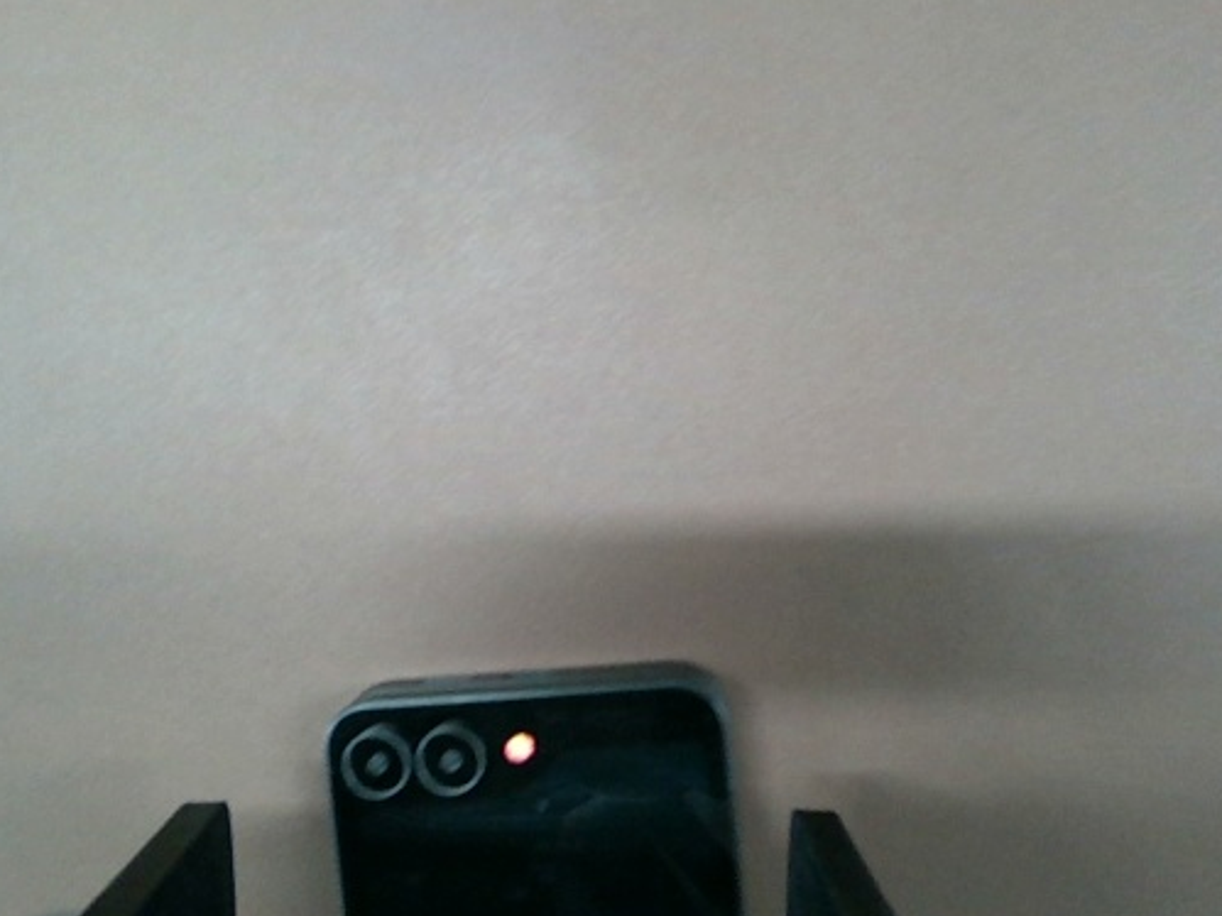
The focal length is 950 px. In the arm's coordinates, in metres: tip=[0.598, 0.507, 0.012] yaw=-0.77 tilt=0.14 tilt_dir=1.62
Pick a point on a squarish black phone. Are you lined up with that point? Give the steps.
Squarish black phone: pixel (539, 865)
Where the gripper would land: (523, 824)
Error right in the image ~ 0.003 m
Error up in the image ~ -0.007 m
Image right, in the arm's axes = (cos(yaw), sin(yaw)) = (cos(-0.77), sin(-0.77)) = (0.718, -0.696)
Image up, in the arm's axes = (-sin(yaw), cos(yaw)) = (0.696, 0.718)
Move = error right * image right + error up * image up = 0.003 * (0.718, -0.696) + (-0.007) * (0.696, 0.718) = (-0.003, -0.007) m
New position = tip + move = (0.598, 0.507) + (-0.003, -0.007) = (0.595, 0.500) m
Length of the move = sqrt((-0.003)**2 + (-0.007)**2) = 0.008 m
Lined up (within 0.02 m)? 0.008 < 0.02, so yes
